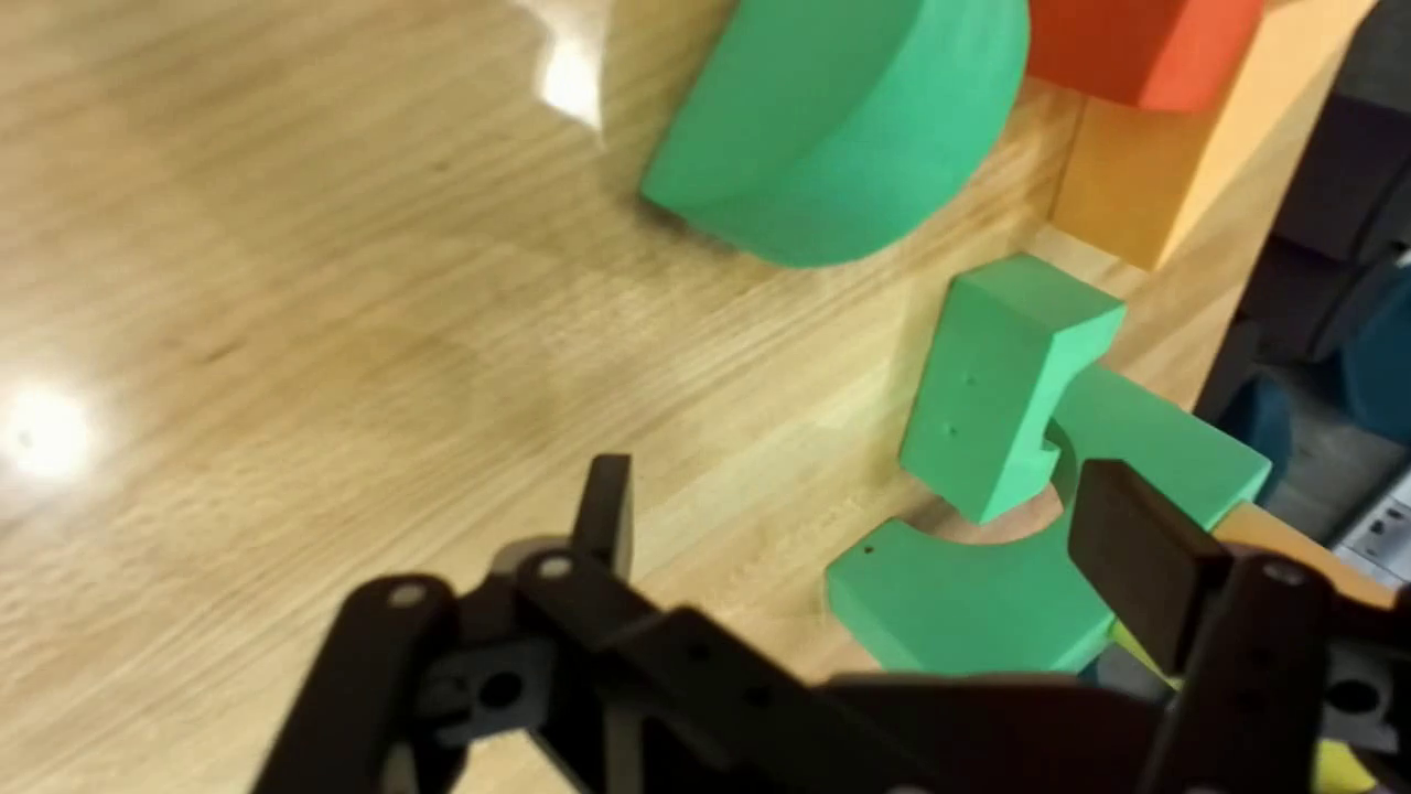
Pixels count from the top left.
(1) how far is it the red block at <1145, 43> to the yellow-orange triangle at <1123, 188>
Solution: 2.5 inches
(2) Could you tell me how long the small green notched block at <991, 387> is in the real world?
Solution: 3.2 inches
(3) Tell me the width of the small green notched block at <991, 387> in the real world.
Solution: 1.6 inches
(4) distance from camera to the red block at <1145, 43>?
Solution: 7.0 inches
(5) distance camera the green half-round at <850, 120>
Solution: 5.1 inches
